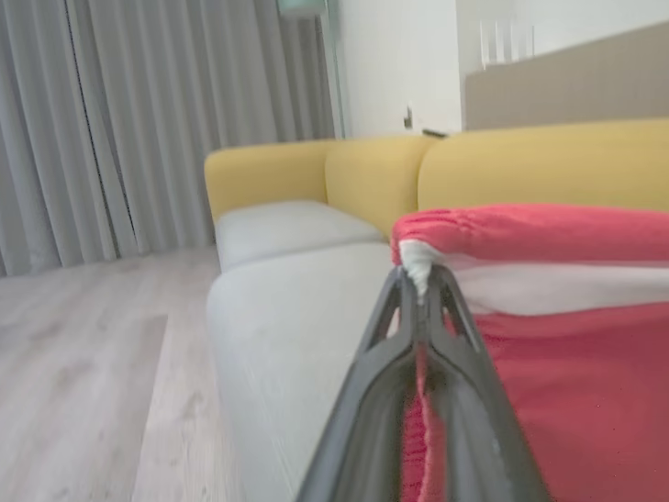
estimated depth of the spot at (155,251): 3.29 metres
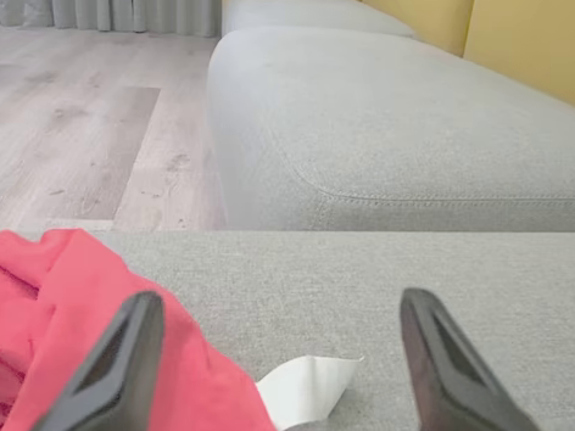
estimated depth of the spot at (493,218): 0.63 metres
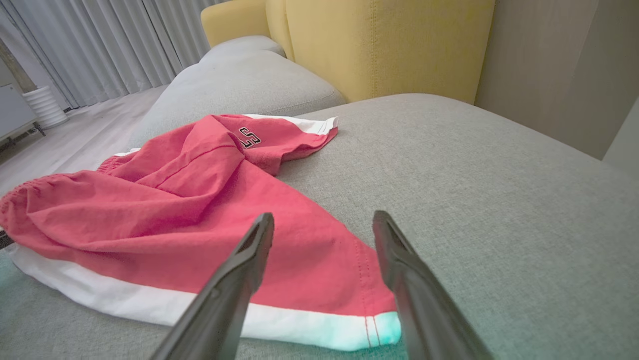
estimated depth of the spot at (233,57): 1.14 metres
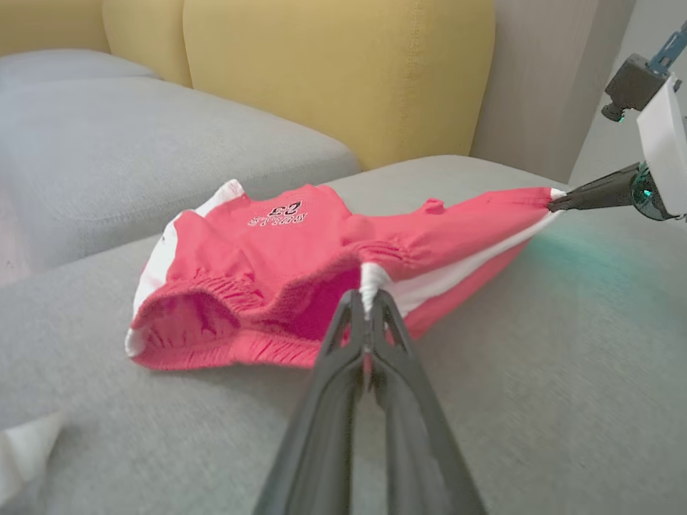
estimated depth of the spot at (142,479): 0.16 metres
